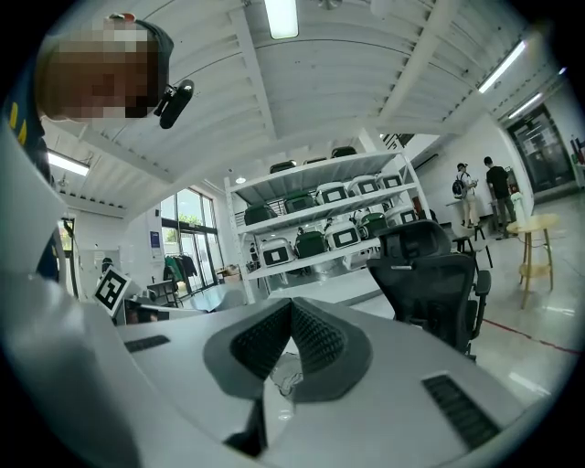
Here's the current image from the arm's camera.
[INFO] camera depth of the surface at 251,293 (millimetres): 1161
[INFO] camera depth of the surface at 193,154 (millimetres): 1740
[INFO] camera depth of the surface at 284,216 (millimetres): 1207
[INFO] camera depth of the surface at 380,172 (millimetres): 1752
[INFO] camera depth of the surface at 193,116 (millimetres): 1158
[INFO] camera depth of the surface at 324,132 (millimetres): 1829
